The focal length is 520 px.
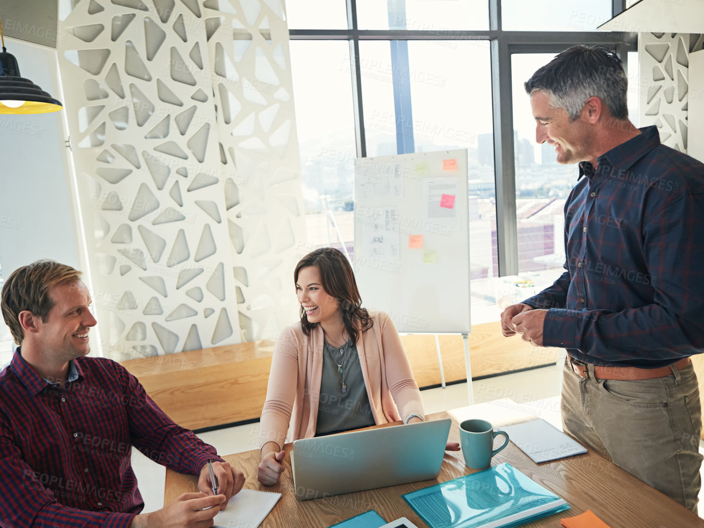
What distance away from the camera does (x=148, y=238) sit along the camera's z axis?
11.7 ft

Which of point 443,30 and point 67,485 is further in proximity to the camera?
point 443,30

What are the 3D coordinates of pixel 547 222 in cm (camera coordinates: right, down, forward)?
(180, -38, 481)

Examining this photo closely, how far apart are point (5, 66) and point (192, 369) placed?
206cm

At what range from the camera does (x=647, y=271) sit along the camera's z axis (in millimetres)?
1316

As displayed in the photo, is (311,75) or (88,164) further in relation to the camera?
(311,75)

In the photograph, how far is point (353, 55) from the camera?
13.4 feet

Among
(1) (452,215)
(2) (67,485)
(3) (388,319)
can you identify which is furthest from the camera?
(1) (452,215)

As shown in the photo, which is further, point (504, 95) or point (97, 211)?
point (504, 95)

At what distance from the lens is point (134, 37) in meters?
3.40

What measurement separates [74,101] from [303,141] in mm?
1606

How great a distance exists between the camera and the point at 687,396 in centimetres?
135

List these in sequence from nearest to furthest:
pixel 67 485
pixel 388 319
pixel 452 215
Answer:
pixel 67 485, pixel 388 319, pixel 452 215

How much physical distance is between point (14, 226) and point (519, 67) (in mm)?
4029

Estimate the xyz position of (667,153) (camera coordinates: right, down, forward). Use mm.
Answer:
(790, -278, 1307)

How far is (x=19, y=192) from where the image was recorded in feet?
9.90

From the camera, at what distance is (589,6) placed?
15.4ft

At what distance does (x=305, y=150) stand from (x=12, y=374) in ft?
10.1

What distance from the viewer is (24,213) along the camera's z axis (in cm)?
305

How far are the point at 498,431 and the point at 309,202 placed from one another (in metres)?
3.15

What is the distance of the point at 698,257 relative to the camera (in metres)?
1.19

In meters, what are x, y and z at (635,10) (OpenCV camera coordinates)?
(1.77, -1.58, 3.26)

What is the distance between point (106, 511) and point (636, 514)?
1310 millimetres
